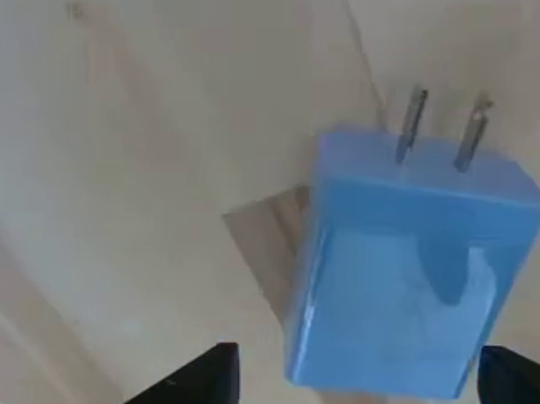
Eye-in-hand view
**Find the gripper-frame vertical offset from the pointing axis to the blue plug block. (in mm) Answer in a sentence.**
Measured in the wrist cam image, the blue plug block's vertical distance from the end effector's aim line is 27 millimetres up.

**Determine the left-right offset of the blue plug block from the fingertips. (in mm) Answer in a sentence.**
Compared with the fingertips, the blue plug block sits off to the side by 11 millimetres to the right.

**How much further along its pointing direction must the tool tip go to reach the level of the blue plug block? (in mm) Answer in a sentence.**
The remaining forward travel before the fingers are even with the blue plug block is 6 millimetres.

